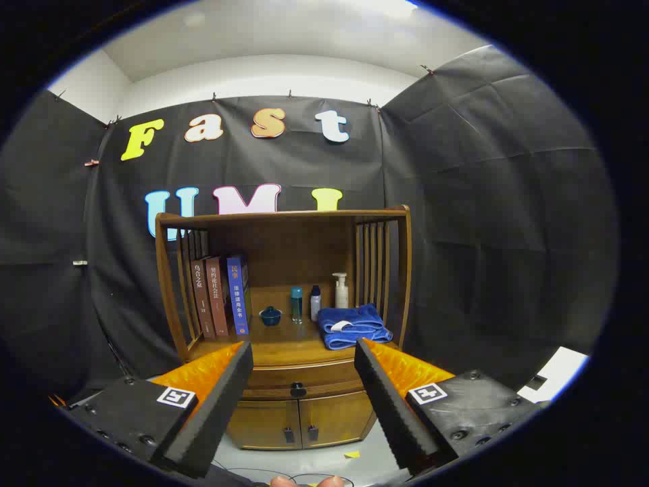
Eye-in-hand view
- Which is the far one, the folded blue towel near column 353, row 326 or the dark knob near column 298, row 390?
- The folded blue towel, by depth.
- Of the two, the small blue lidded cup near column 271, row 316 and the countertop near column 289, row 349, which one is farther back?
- The small blue lidded cup.
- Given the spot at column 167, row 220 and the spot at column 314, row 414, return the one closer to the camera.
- It's the spot at column 167, row 220.
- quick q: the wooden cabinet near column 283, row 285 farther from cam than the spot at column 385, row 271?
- yes
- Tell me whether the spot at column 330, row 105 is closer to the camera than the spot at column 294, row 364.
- no
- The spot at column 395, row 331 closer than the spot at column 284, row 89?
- yes
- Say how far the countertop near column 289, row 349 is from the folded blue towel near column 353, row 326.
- They're about 182 millimetres apart.
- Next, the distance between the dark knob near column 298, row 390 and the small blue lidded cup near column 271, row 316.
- It's about 301 millimetres.
